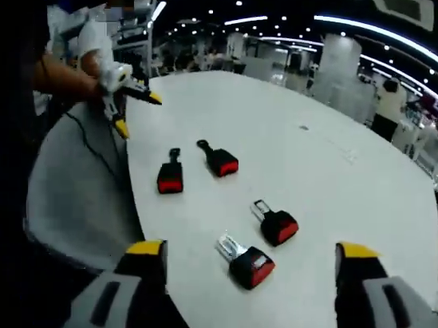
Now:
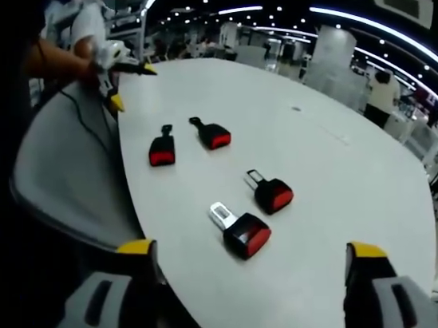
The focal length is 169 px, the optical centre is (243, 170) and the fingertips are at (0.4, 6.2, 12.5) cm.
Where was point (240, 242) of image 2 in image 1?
[246, 271]
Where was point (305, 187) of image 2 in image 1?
[310, 214]
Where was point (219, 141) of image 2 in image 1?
[226, 168]
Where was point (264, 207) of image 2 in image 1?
[269, 240]
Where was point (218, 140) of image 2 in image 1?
[226, 168]
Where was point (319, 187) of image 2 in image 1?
[324, 212]
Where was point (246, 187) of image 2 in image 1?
[252, 218]
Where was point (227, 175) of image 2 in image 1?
[235, 205]
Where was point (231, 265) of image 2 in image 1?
[236, 295]
